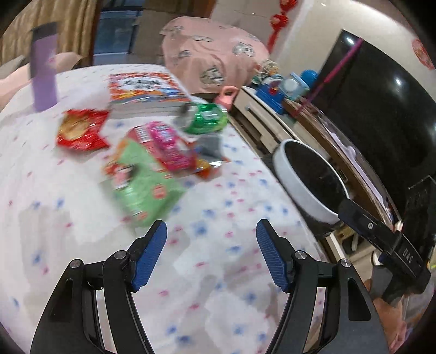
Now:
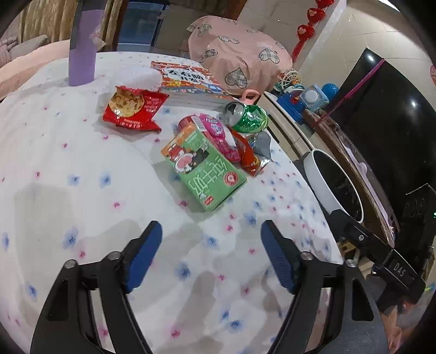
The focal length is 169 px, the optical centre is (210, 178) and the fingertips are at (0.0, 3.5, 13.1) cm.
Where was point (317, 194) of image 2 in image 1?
[290, 190]
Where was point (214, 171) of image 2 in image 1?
[144, 185]
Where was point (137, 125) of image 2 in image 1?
[83, 147]
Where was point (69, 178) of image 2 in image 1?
[31, 205]
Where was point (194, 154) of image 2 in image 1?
[130, 169]
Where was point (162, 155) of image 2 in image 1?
[104, 174]
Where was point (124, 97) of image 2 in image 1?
[72, 120]
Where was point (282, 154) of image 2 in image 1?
[246, 151]
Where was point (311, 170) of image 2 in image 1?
[281, 164]
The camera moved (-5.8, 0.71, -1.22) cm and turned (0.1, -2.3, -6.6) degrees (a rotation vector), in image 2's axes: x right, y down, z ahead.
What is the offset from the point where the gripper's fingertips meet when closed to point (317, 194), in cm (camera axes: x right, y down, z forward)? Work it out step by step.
In image 1: (290, 190)
Lens distortion: too large to triangulate
Estimated depth ≈ 25.8 cm
Right of the camera ≈ 19.4 cm
Down from the camera ≈ 2.9 cm
Offset = (right, down, depth) - fingertips = (19.4, 2.9, 25.8) - (0.0, 3.5, 13.1) = (19.4, -0.6, 12.7) cm
If I closed now, would that point be between the fingertips? no
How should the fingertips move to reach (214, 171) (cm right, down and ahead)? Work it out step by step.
In image 1: (144, 185)
Lens distortion: small
Without the rotation = (144, 185) rotated by (-0.1, 2.3, 6.6) degrees = (151, 178)
Disparity in x = 151 - 214 = -63 px
Pixels from centre = 151 - 210 = -59 px
Depth = (focal length × move right - pixels from centre × move ahead) / disparity = (169 × (-5.8) - (-59) × (-1.22)) / (-63) = (-980.2 - 71.98) / (-63) = -1052.18 / (-63) = 16.7 cm
Right of the camera ≈ 0.5 cm
Down from the camera ≈ -0.8 cm
Offset = (right, down, depth) - fingertips = (0.5, -0.8, 16.7) - (0.0, 3.5, 13.1) = (0.5, -4.3, 3.6) cm
If I closed now, would that point be between the fingertips? no
